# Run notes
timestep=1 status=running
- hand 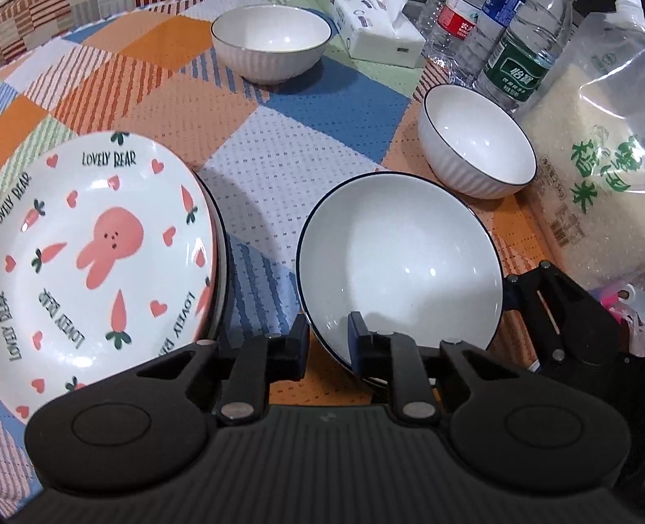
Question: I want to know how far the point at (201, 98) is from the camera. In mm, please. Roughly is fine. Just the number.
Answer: 257

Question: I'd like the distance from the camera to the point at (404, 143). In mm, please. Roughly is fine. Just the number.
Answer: 278

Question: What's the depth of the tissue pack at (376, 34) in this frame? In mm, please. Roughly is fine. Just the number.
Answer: 287

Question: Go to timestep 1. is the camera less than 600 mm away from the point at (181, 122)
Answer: Yes

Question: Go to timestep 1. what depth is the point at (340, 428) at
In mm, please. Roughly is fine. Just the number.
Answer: 57

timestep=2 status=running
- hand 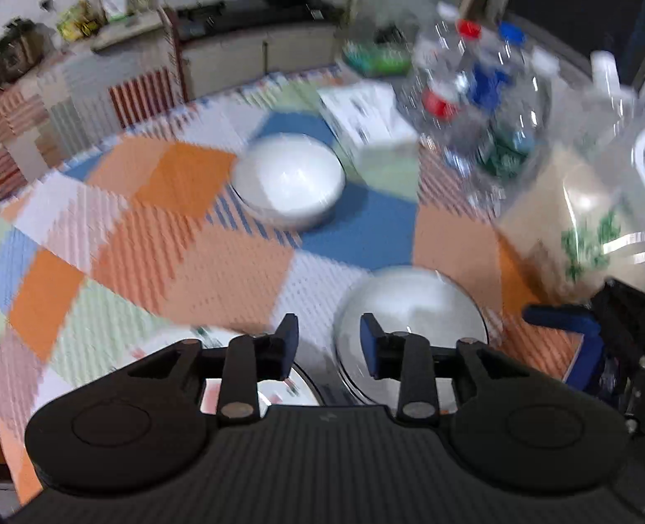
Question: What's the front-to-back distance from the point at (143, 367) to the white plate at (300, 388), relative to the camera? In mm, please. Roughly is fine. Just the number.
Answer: 148

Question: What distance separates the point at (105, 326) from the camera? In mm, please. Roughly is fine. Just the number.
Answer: 275

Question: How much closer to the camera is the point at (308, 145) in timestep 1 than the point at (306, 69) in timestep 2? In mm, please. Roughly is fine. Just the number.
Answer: 982

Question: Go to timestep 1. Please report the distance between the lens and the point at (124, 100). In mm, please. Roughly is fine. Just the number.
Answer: 242

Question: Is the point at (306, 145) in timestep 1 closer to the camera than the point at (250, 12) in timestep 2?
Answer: Yes

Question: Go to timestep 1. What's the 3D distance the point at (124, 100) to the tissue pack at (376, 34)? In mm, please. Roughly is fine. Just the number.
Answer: 294

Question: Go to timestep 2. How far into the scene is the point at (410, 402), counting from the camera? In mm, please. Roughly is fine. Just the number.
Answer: 64

